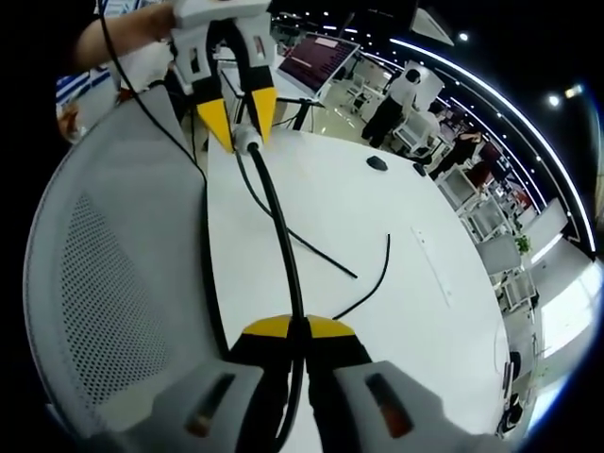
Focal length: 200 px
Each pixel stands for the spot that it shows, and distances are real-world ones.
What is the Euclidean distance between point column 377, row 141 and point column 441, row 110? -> Roughly 126.1 cm.
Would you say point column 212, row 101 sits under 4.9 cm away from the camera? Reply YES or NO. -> NO
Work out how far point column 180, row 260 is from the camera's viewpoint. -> Close to 24.9 cm.
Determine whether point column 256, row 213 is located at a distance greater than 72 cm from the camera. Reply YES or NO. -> NO
